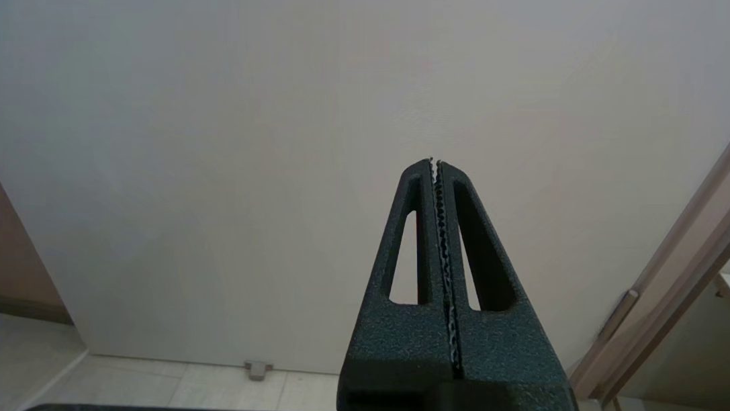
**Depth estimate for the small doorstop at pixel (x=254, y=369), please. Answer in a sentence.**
I'd estimate 836 mm.

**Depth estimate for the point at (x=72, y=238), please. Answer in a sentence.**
I'd estimate 698 mm.

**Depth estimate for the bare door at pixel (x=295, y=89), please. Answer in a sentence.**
I'd estimate 506 mm.

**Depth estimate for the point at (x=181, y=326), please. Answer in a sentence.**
I'd estimate 797 mm.

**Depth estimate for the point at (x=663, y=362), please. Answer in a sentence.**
I'd estimate 724 mm.

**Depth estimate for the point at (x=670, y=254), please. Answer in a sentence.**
I'd estimate 590 mm.

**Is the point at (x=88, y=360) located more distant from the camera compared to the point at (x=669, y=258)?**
Yep.

